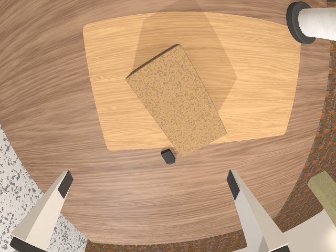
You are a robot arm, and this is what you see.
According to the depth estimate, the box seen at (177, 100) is 215 mm from the camera.
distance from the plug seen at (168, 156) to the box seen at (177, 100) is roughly 148 mm
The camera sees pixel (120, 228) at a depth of 494 mm.
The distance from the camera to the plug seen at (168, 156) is 326 mm.
